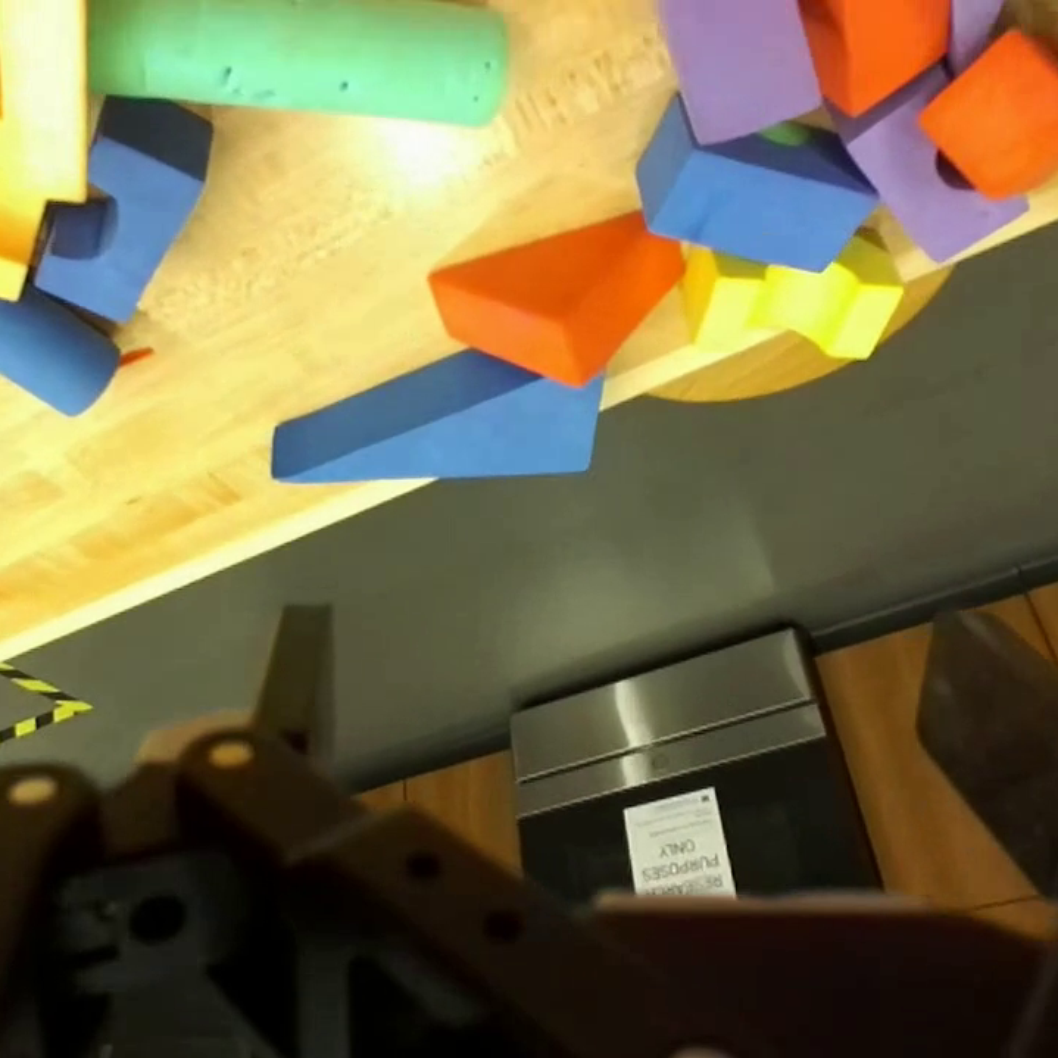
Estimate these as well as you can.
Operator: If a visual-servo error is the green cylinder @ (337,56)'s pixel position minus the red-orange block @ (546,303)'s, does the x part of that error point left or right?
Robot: left
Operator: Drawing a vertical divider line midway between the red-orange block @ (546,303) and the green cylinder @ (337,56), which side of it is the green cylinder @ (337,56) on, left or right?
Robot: left
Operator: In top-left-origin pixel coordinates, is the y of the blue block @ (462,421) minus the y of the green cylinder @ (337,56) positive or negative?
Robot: positive
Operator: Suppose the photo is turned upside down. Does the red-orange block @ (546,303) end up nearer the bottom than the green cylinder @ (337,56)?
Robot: no
